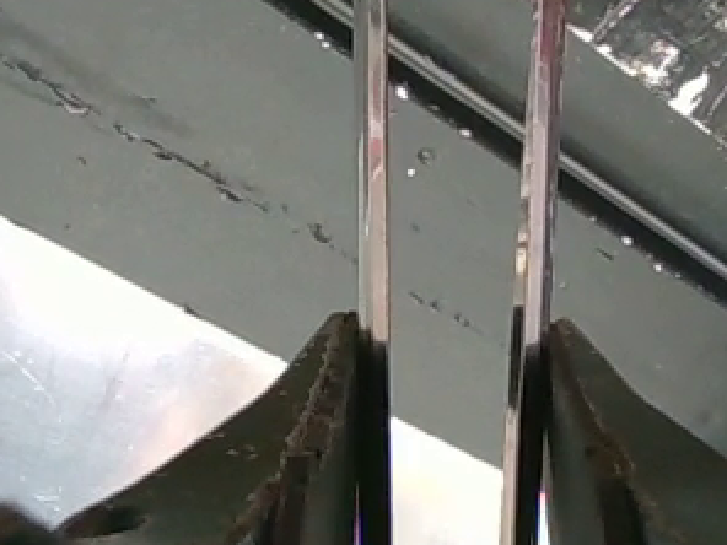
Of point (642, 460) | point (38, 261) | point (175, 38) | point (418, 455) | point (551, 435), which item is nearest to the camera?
point (642, 460)

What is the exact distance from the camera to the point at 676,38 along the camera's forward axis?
241 millimetres

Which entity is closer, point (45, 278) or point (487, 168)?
point (487, 168)

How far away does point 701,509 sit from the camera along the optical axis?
0.244ft

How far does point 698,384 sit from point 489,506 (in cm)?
11.0

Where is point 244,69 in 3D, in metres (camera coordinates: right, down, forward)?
(-0.032, -0.056, 0.265)

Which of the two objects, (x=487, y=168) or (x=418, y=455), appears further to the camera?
(x=418, y=455)

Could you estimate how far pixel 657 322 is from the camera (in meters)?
0.313

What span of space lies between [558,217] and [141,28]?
0.130m

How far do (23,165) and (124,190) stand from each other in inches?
1.18

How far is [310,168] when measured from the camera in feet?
0.935

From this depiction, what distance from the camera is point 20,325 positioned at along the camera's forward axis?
1.155ft

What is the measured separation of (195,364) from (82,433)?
2.75 inches

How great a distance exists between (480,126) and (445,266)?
5.1cm

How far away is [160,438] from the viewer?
1.280 ft

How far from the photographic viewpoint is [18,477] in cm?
42.3

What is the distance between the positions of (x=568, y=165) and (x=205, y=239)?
116mm

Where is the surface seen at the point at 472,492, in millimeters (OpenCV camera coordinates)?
(45, 88, 392)

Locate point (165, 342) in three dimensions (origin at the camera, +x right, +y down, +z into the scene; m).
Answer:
(-0.068, 0.024, 0.349)

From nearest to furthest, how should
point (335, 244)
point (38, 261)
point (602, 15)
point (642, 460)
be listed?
1. point (642, 460)
2. point (602, 15)
3. point (335, 244)
4. point (38, 261)

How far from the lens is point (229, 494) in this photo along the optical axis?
8.3 centimetres

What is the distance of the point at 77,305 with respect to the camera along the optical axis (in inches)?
13.40

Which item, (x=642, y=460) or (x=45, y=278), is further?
(x=45, y=278)
